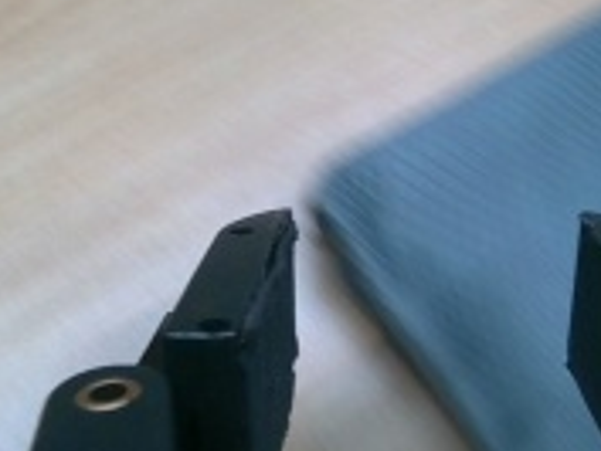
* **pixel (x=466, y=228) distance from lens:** 13.9 centimetres
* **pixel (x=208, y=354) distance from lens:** 7.1 centimetres
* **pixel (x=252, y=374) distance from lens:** 7.4 centimetres
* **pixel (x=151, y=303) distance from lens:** 13.1 centimetres
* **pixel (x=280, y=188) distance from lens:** 14.4 centimetres
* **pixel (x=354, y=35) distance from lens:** 16.6 centimetres
